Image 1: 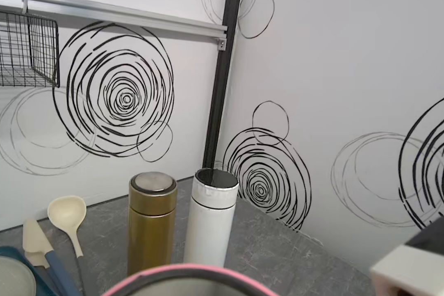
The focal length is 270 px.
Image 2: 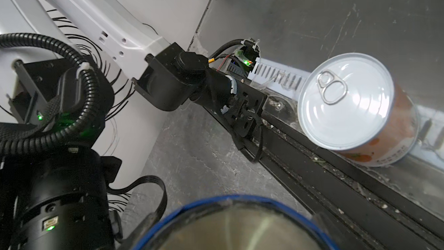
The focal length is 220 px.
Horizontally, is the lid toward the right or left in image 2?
Right.
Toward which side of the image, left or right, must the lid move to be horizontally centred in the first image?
Right.
